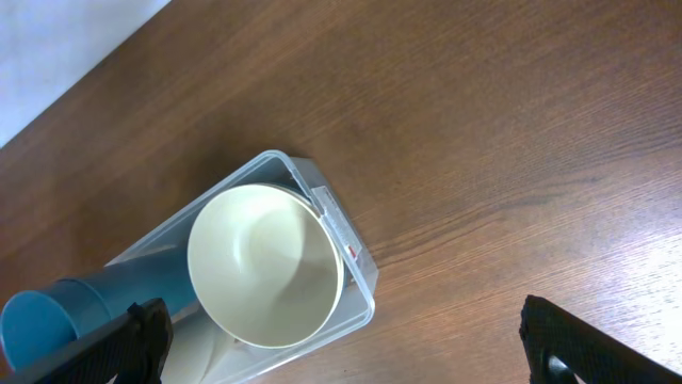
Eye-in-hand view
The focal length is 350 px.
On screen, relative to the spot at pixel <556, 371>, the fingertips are higher.
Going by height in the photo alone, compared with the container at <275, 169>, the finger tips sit lower.
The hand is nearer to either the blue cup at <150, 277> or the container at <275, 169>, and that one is the container.
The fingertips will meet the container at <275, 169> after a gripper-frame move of 64 mm to the left, 52 mm down and 250 mm forward.
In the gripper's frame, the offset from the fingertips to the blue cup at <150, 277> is 199 mm to the left, 163 mm down and 218 mm forward.
